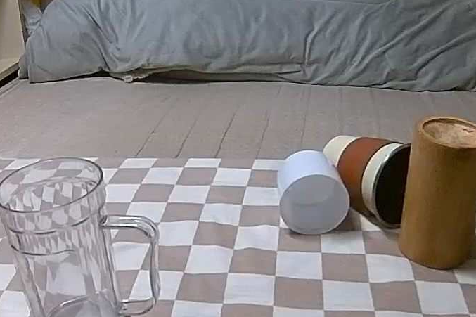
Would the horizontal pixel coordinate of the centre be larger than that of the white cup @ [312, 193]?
no
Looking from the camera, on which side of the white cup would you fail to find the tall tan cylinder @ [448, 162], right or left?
left
